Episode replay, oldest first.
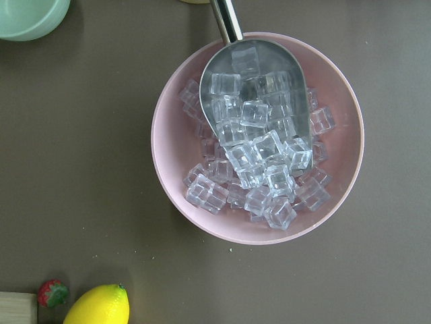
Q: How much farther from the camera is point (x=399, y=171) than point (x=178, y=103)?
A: 53mm
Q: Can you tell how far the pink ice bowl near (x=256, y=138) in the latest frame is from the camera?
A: 302mm
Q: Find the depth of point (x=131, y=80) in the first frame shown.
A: 398mm
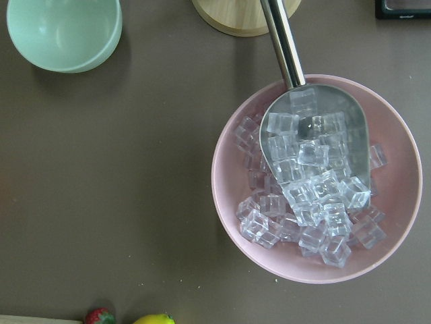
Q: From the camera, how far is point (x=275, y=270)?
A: 305mm
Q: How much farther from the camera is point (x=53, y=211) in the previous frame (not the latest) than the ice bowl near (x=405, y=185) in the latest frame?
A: 91mm
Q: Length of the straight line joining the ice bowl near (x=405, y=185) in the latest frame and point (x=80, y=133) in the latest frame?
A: 387mm
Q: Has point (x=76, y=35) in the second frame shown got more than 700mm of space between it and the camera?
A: nope
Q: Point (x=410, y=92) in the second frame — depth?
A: 392mm
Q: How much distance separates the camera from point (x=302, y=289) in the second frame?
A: 392mm
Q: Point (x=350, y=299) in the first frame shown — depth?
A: 384mm
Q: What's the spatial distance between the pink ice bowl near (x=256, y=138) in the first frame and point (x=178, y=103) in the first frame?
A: 91mm
